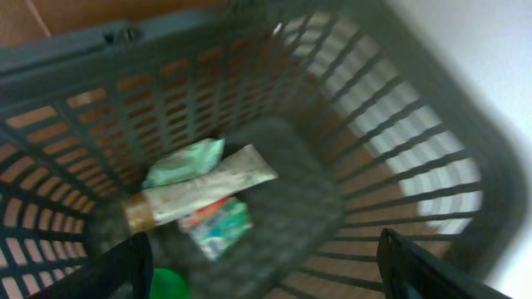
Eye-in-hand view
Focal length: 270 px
Query: Do you know how wide the green packet @ (193, 161) is?
(a) 4.3 cm (b) 8.9 cm (c) 2.1 cm
Result: a
